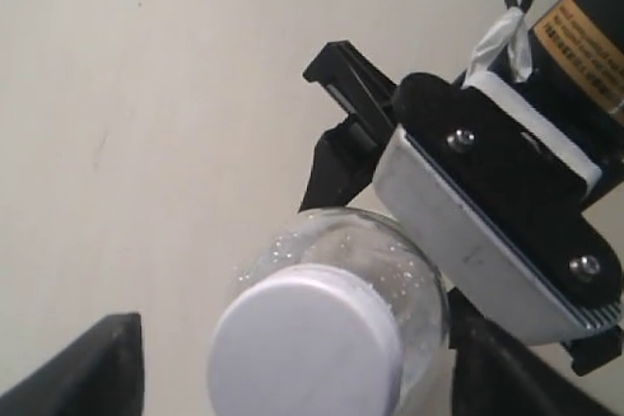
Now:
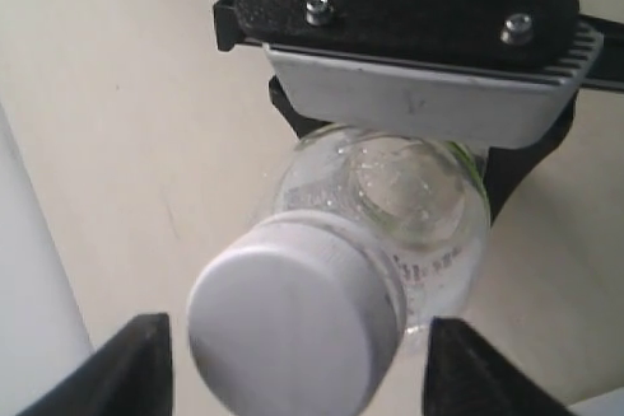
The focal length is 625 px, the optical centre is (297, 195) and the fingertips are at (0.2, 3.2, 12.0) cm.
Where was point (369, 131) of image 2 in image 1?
[410, 244]
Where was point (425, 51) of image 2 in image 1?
[513, 231]
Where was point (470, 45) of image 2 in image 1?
[545, 252]
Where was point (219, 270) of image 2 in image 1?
[279, 291]
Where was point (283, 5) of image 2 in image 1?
[436, 114]
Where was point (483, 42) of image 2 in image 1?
[555, 257]
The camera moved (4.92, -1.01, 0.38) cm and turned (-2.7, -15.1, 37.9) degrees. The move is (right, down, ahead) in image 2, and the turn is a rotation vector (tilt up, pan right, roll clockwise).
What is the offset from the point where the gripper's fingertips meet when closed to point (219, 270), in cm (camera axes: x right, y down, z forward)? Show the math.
Same point in image 1: (279, 291)
Lens distortion: small
Without the rotation = (279, 291) rotated by (2.7, 15.1, -37.9) degrees = (490, 203)
Parallax in x = 490 - 219 = 271 px
Pixels from centre = 490 - 297 = 193 px
Depth = (focal length × move right - pixels from centre × move ahead) / parallax = (625 × 4.92 - 193 × 0.38) / 271 = (3075 - 73.34) / 271 = 3001.66 / 271 = 11.1 cm
Right of the camera = (x - centre x) × depth / focal length = (219 - 297) × 11.1 / 625 = -1.4 cm
Down from the camera = (y - centre y) × depth / focal length = (270 - 195) × 11.1 / 625 = 1.3 cm
From the fingertips = (right, down, depth) - fingertips = (-1.4, 1.3, 11.1) - (0.2, 3.2, 12.0) = (-1.6, -1.9, -0.9) cm
Would the fingertips close on that exact spot? no
